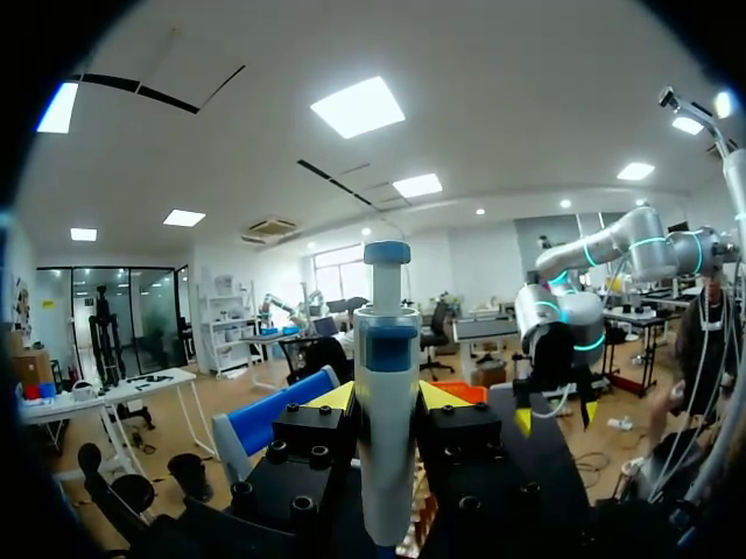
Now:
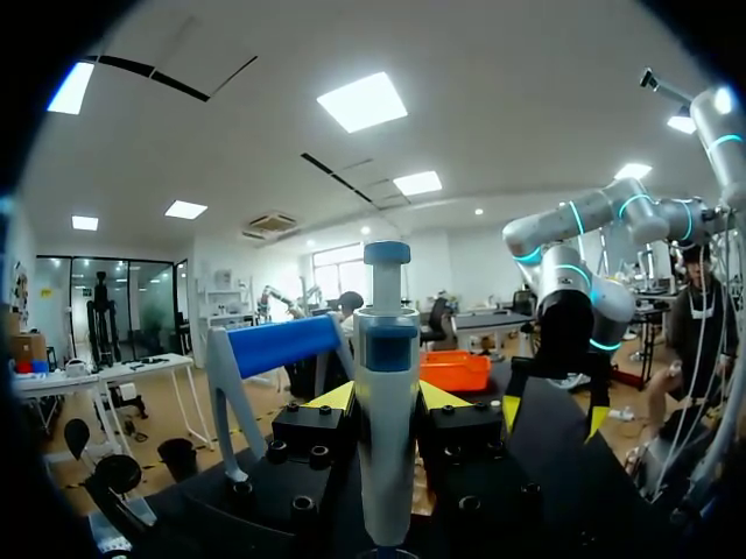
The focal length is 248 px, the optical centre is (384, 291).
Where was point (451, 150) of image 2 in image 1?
[451, 153]
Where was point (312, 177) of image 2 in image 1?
[310, 182]
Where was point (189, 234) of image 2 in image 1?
[189, 240]
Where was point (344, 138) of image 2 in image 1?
[340, 143]
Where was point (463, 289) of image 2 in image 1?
[465, 289]
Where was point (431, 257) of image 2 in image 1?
[433, 258]
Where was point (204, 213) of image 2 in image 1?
[203, 220]
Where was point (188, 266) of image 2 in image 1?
[189, 271]
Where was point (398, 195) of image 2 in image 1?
[397, 197]
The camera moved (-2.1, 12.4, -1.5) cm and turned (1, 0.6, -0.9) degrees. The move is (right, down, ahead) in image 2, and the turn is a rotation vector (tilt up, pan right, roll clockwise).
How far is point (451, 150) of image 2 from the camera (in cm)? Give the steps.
In image 1: (451, 153)
Lens distortion: too large to triangulate
Depth ≈ 248.9 cm
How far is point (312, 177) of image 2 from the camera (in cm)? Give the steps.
In image 1: (310, 182)
Lens distortion: too large to triangulate
Depth ≈ 281.8 cm
